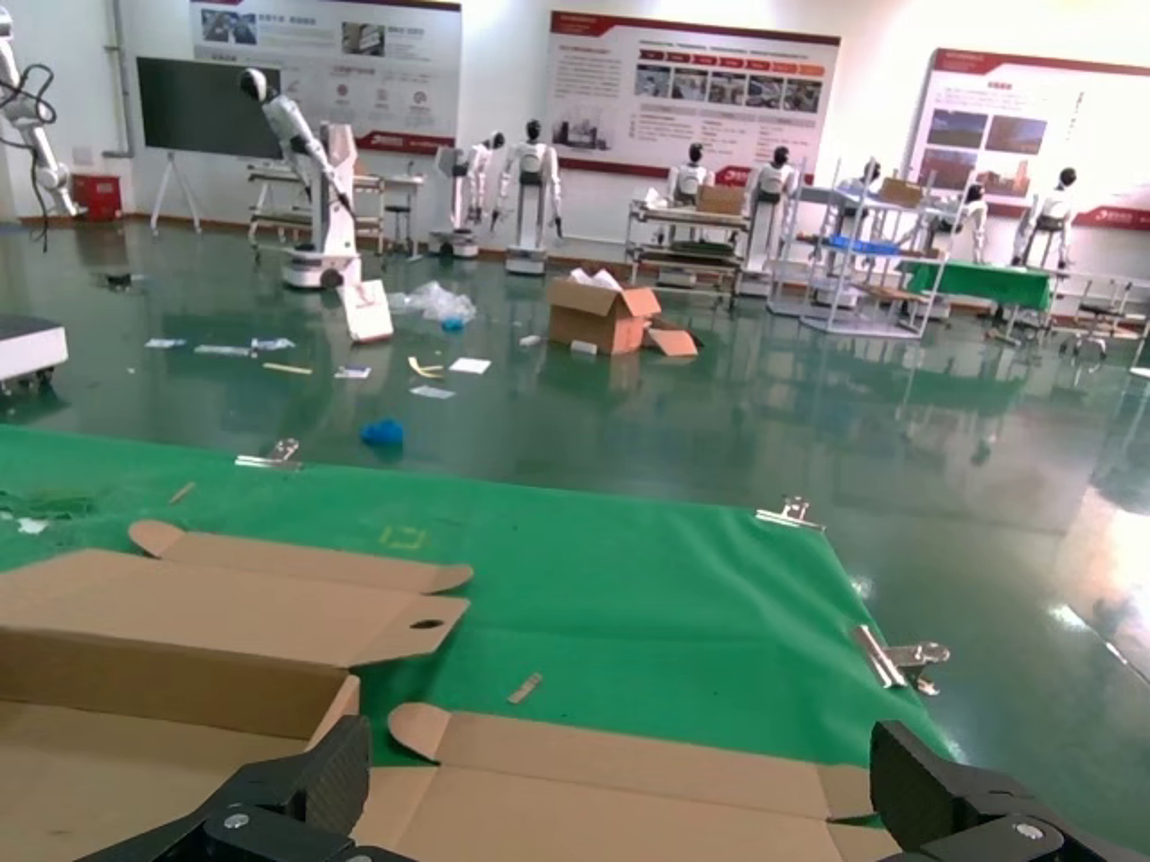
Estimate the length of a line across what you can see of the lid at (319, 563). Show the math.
Physical size: about 29.7 cm
Opposite edges: (130, 536), (463, 585)
Apparent size = sqrt((463 - 130)^2 + (585 - 536)^2) = 337 px
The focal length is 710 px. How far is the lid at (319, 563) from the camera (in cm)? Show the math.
Depth = focal length * physical size / apparent size = 710 * 29.7 / 337 = 62.6 cm
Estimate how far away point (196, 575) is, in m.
0.559
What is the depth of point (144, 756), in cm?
40.6
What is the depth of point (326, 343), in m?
4.000
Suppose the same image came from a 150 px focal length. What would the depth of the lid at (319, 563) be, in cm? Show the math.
Depth = focal length * physical size / apparent size = 150 * 29.7 / 337 = 13.2 cm
